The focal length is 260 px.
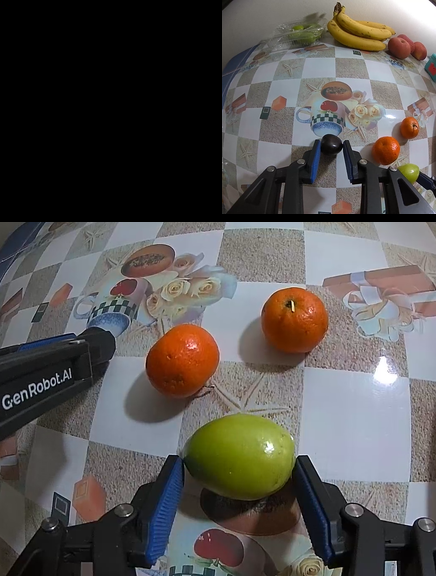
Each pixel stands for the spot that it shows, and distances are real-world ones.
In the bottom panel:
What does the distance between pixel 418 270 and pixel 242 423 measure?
0.185 meters

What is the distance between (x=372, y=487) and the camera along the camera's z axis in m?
0.113

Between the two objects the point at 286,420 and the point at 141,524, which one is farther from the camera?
the point at 286,420

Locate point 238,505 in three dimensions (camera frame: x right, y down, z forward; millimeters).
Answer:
(10, 56, 127)

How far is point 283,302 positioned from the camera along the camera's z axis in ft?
0.402

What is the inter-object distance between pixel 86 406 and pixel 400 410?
0.203 metres

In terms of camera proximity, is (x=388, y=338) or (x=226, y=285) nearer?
(x=388, y=338)

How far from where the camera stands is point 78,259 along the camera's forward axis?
0.751ft

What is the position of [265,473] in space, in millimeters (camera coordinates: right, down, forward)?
(18, 30, 99)

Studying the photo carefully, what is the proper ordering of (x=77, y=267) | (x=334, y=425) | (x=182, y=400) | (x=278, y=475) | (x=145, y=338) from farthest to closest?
(x=77, y=267) > (x=145, y=338) > (x=182, y=400) > (x=334, y=425) > (x=278, y=475)

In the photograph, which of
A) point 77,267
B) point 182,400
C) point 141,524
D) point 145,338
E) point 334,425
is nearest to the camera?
point 141,524

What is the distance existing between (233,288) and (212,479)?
4.98 inches

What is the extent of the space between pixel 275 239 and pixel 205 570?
0.761 feet

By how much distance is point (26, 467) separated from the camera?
167 mm

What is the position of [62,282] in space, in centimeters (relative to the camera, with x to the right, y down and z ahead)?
(-17.2, -12.5, 22.3)

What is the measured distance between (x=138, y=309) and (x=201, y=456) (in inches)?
5.13

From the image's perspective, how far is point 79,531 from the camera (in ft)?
0.224

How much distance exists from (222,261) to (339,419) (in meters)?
0.140

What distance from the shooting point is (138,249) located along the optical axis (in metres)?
0.204

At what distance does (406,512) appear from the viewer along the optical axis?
0.103m

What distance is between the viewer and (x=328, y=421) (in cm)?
12.9

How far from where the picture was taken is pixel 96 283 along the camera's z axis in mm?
205

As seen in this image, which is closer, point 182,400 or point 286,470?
point 286,470
